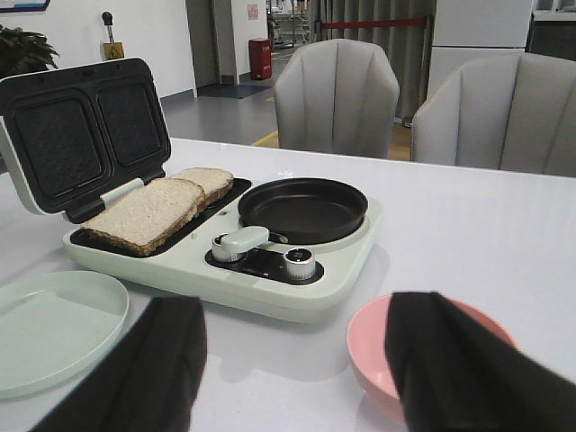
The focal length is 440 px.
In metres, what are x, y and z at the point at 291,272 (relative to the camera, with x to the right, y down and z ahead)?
(0.006, 0.066, 0.436)

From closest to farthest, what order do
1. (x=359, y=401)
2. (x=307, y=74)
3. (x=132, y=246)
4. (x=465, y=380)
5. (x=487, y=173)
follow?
(x=465, y=380)
(x=359, y=401)
(x=132, y=246)
(x=487, y=173)
(x=307, y=74)

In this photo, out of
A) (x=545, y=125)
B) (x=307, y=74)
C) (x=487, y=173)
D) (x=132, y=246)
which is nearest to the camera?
(x=132, y=246)

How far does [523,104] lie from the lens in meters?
1.216

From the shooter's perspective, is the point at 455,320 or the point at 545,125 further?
the point at 545,125

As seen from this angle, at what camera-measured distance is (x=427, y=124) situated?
1251 millimetres

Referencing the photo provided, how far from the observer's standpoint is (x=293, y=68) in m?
1.773

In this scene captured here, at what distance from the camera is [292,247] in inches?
19.33

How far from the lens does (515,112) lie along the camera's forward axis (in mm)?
1232

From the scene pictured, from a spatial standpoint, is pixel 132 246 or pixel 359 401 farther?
pixel 132 246

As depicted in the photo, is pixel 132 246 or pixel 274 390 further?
pixel 132 246

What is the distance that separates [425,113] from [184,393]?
126.7 centimetres

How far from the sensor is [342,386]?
390mm

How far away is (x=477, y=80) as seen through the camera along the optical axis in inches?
49.33

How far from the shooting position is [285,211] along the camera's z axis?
0.585 m

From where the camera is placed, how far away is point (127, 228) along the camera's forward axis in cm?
52.1

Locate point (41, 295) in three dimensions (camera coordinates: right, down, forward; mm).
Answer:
(-284, 105, 522)

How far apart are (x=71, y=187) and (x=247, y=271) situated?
0.899ft

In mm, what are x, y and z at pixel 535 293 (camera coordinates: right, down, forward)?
(282, 99, 503)

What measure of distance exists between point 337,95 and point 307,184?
1293mm

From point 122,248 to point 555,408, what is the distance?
1.634ft

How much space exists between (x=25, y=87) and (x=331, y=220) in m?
0.389

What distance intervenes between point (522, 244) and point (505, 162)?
742 mm
